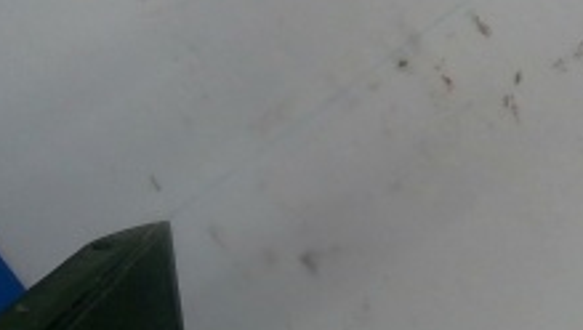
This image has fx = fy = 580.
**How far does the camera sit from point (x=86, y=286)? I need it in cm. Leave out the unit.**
7.7

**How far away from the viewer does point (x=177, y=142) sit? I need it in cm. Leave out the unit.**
20.3

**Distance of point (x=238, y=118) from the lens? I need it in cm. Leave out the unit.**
20.3

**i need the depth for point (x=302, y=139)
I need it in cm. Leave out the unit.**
20.1

